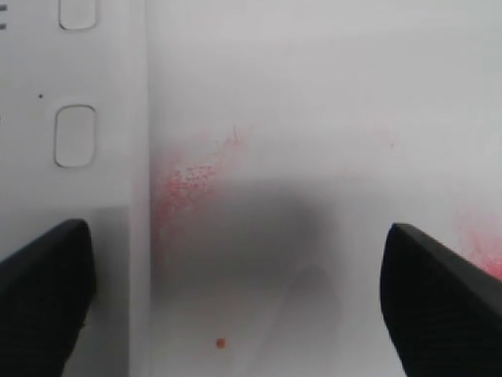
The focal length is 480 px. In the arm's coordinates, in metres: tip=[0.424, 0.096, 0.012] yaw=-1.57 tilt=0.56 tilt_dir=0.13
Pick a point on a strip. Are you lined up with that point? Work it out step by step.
Strip: at (27, 78)
Spot straight below the gripper: (243, 274)
Gap right in the picture ~ -0.062 m
Gap up in the picture ~ 0.055 m
Picture right, in the arm's axes = (cos(yaw), sin(yaw)) = (cos(-1.57), sin(-1.57)) = (0.001, -1.000)
Picture up, in the arm's axes = (-sin(yaw), cos(yaw)) = (1.000, 0.001)
Move = gap right * picture right + gap up * picture up = -0.062 * (0.001, -1.000) + 0.055 * (1.000, 0.001) = (0.055, 0.062) m
New position = tip + move = (0.424, 0.096) + (0.055, 0.062) = (0.479, 0.158) m
Length of the move = sqrt(0.055**2 + 0.062**2) = 0.083 m
Lined up (within 0.02 m)? 0.083 >= 0.02, so no
